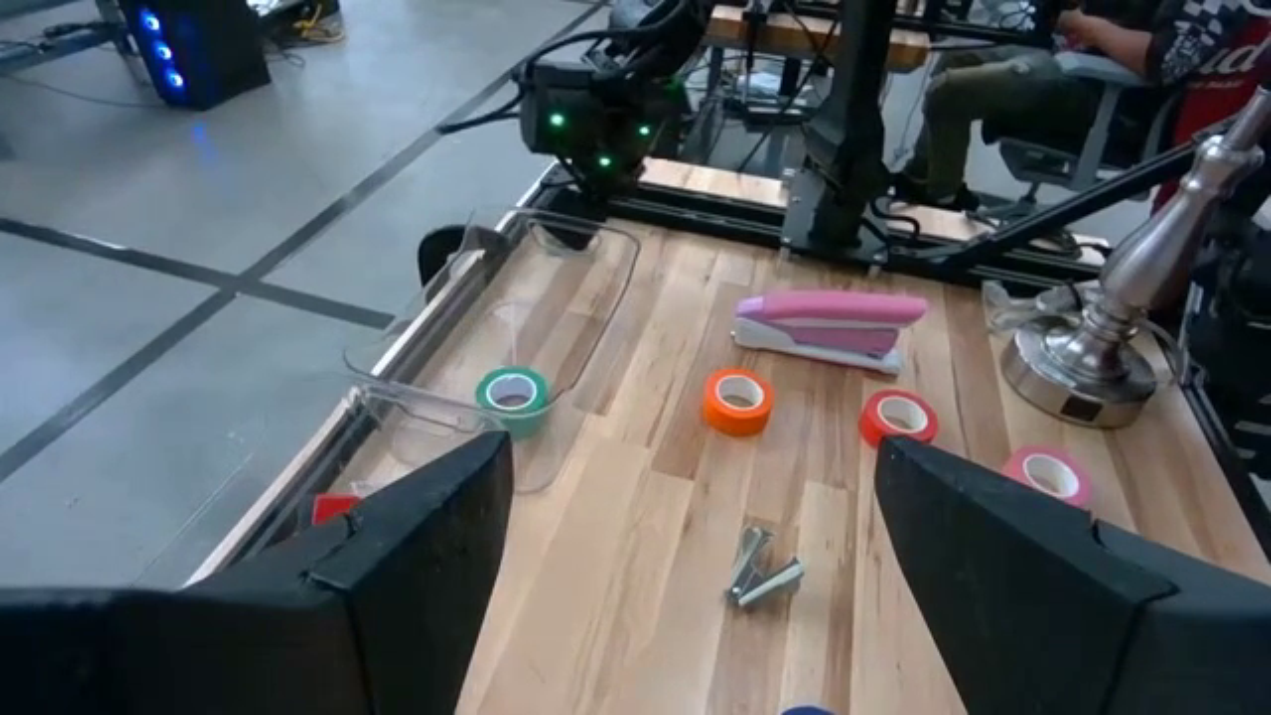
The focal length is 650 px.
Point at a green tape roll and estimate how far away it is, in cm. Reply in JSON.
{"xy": [513, 386], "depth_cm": 57.2}
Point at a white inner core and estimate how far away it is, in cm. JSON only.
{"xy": [1047, 473], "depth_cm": 52.8}
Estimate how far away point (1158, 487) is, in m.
0.549
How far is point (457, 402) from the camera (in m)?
0.559
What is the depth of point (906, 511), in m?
0.097
